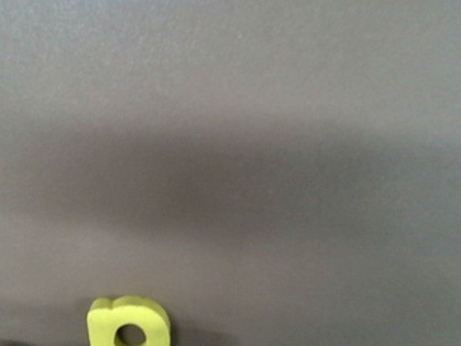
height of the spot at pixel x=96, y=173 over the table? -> ~0mm
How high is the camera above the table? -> ~147mm
